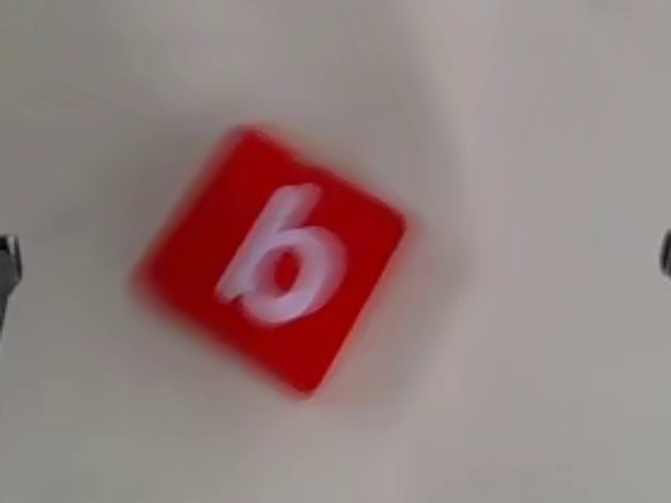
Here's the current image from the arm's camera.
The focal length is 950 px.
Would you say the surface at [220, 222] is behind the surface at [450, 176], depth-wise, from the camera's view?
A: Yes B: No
B
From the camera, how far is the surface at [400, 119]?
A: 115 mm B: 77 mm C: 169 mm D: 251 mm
C
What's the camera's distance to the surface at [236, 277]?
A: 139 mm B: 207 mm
A
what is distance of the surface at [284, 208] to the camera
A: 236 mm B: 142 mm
B
